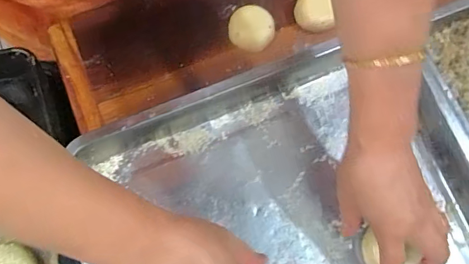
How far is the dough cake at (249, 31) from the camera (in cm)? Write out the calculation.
Edges: (227, 28), (275, 28)
True size ≈ 5.8 cm
Size in pixels = 275 - 227 = 48 px
Focal length ≈ 430 px
Distance = focal length * true size / size in pixels = 430 * 5.8 / 48 = 52.0 cm
